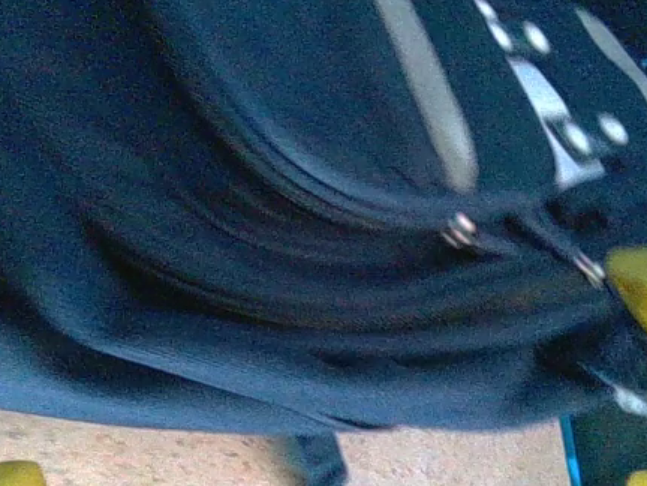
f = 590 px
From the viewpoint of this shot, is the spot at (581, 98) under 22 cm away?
no
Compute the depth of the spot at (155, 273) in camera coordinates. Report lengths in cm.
12.4 cm
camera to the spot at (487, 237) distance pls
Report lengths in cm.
16.1 cm
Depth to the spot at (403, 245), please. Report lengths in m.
0.145 m
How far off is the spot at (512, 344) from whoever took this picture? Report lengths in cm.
15.7 cm
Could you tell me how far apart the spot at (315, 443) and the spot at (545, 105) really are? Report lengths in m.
0.185 m
